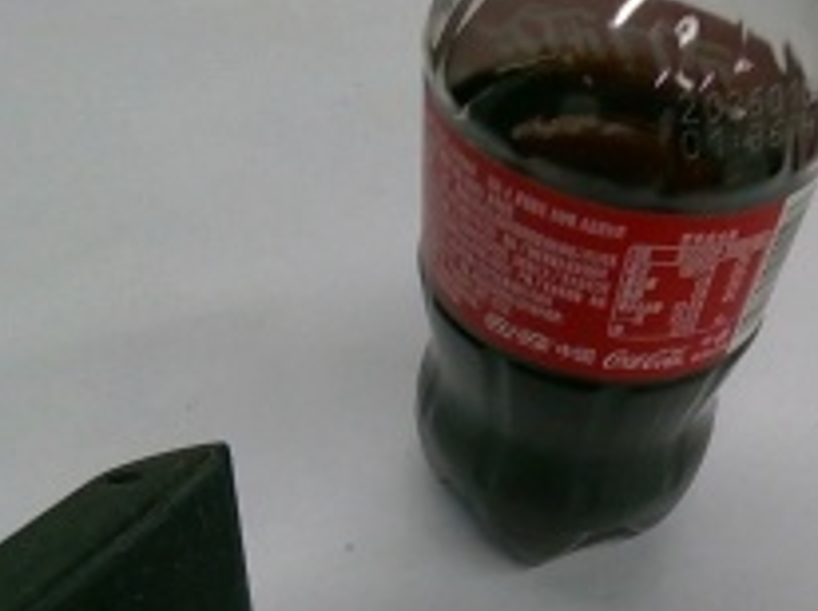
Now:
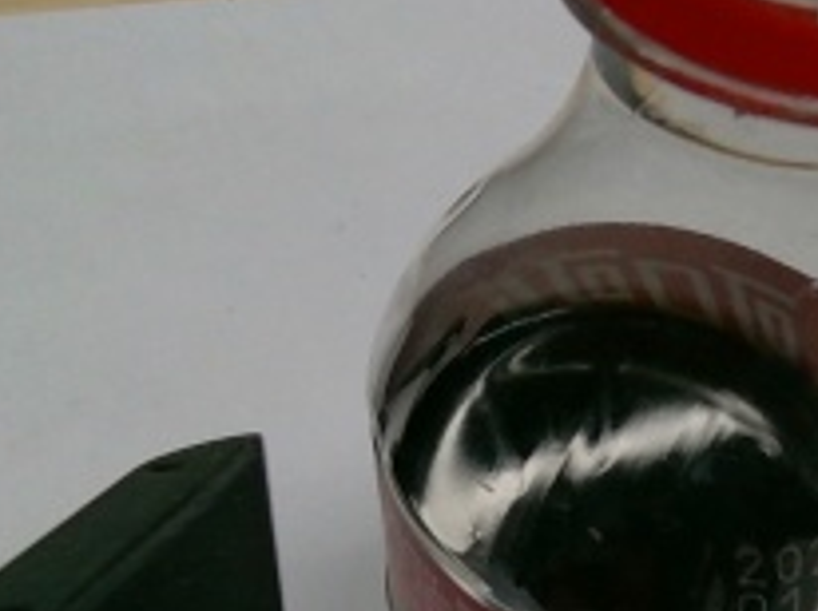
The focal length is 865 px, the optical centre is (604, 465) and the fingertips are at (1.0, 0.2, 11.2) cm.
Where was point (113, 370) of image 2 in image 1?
[150, 205]
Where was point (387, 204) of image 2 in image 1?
[386, 84]
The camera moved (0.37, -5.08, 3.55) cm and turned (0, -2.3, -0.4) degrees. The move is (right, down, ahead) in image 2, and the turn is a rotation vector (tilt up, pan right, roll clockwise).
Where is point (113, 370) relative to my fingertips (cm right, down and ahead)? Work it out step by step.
Match in image 1: (150, 205)
Lens distortion: small
Corrected for the turn = (150, 205) rotated by (0, 2.3, 0.4) degrees = (195, 207)
Disparity in y = 207 - 370 = -163 px
Pixels from centre = 207 - 465 = -258 px
Depth = (focal length * move down - pixels from centre * move ahead) / disparity = (865 * (-5.08) - (-258) * 3.55) / (-163) = (-4394.2 - (-915.9)) / (-163) = -3478.3 / (-163) = 21.3 cm
Right of the camera = (x - centre x) * depth / focal length = (113 - 604) * 21.3 / 865 = -12.1 cm
Down from the camera = (y - centre y) * depth / focal length = (370 - 465) * 21.3 / 865 = -2.3 cm
Offset = (right, down, depth) - fingertips = (-12.1, -2.3, 21.3) - (1.0, 0.2, 11.2) = (-13.1, -2.5, 10.1) cm
Between the fingers? no
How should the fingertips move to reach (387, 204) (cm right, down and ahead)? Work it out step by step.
Match in image 1: (386, 84)
Lens distortion: small
Corrected for the turn = (386, 84) rotated by (0, 2.3, 0.4) degrees = (425, 86)
Disparity in y = 86 - 204 = -118 px
Pixels from centre = 86 - 465 = -379 px
Depth = (focal length * move down - pixels from centre * move ahead) / disparity = (865 * (-5.08) - (-379) * 3.55) / (-118) = (-4394.2 - (-1345.45)) / (-118) = -3048.75 / (-118) = 25.8 cm
Right of the camera = (x - centre x) * depth / focal length = (387 - 604) * 25.8 / 865 = -6.5 cm
Down from the camera = (y - centre y) * depth / focal length = (204 - 465) * 25.8 / 865 = -7.8 cm
Offset = (right, down, depth) - fingertips = (-6.5, -7.8, 25.8) - (1.0, 0.2, 11.2) = (-7.5, -8.0, 14.6) cm
Between the fingers? no
